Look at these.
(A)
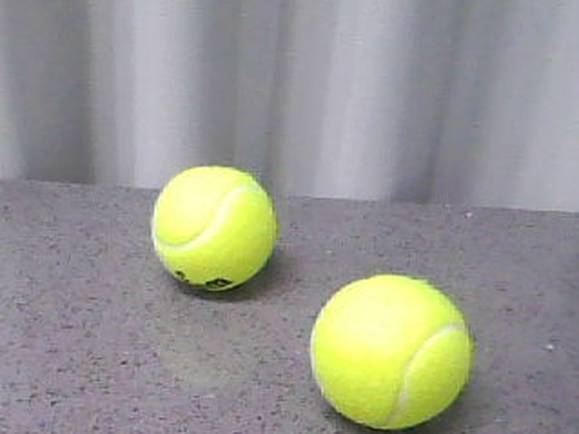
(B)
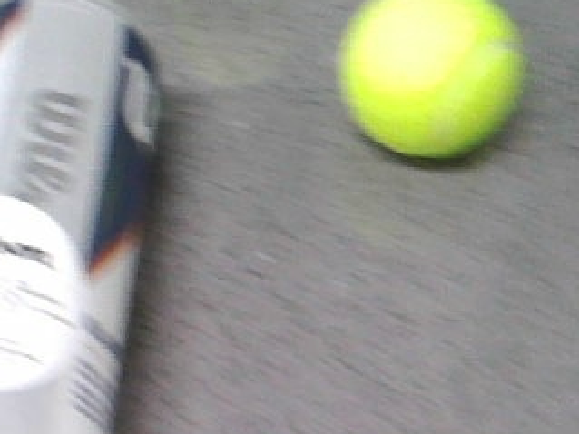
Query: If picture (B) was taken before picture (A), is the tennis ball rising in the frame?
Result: no
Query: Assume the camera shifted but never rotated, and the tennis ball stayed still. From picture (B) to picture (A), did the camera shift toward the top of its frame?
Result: yes
